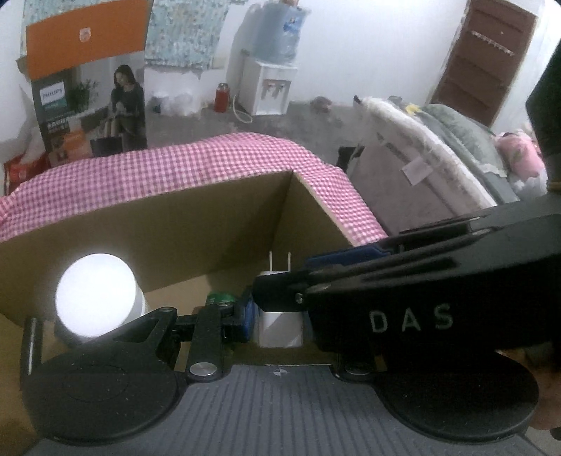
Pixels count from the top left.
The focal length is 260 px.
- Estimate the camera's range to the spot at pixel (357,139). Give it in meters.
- 0.678 meters
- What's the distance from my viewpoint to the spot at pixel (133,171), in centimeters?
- 29.7 centimeters
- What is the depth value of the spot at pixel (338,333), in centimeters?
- 7.5 centimeters
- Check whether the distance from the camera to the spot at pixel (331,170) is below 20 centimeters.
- No
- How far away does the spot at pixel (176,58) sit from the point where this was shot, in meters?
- 1.172 meters
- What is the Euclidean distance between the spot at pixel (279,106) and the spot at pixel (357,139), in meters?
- 1.034 meters
